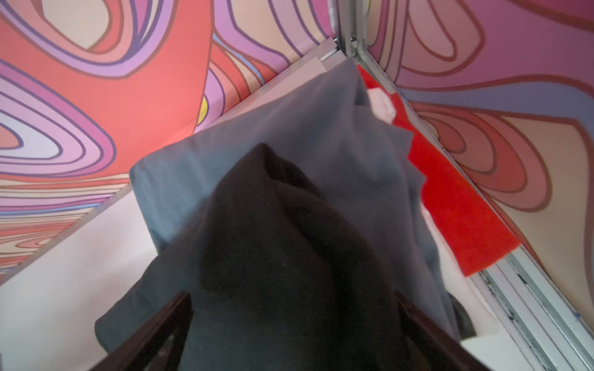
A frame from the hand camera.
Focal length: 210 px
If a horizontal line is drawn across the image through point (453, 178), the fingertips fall below it.
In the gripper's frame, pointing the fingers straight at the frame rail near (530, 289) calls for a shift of 25.5 cm to the right and 9.9 cm down.
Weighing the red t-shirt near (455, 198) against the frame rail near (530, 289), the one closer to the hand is the red t-shirt.
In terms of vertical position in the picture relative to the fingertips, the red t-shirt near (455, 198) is further up.
